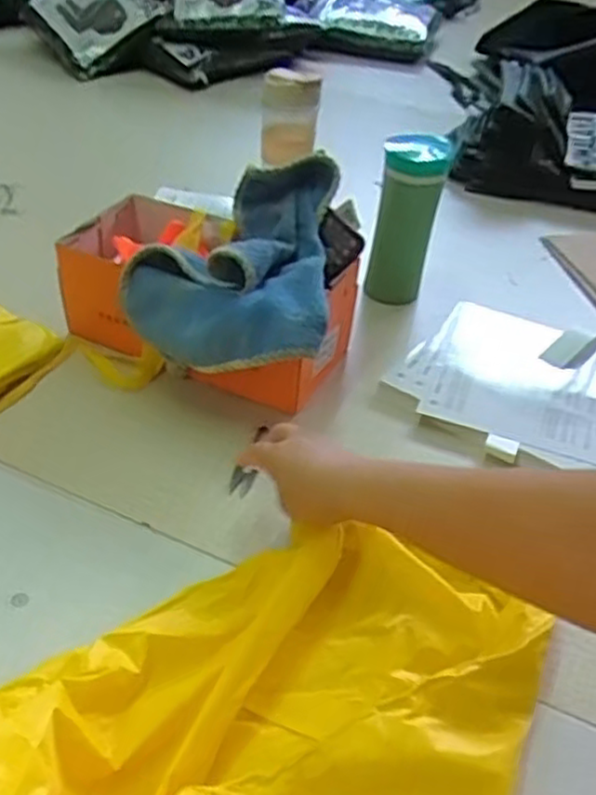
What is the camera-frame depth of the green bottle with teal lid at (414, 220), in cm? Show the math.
Edges: (423, 134), (396, 307)
Real size across the view ≈ 21.4 cm
Size in the image = sqrt((423 - 396)^2 + (307 - 134)^2) = 175 px
Focal length ≈ 720 px
Distance from the camera = focal length * real size / size in the image = 720 * 21.4 / 175 = 88.0 cm
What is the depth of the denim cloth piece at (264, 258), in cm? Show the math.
Edges: (247, 168), (246, 369)
Real size across the view ≈ 20.2 cm
Size in the image = sqrt((247 - 246)^2 + (369 - 168)^2) = 201 px
Distance from the camera = focal length * real size / size in the image = 720 * 20.2 / 201 = 72.4 cm
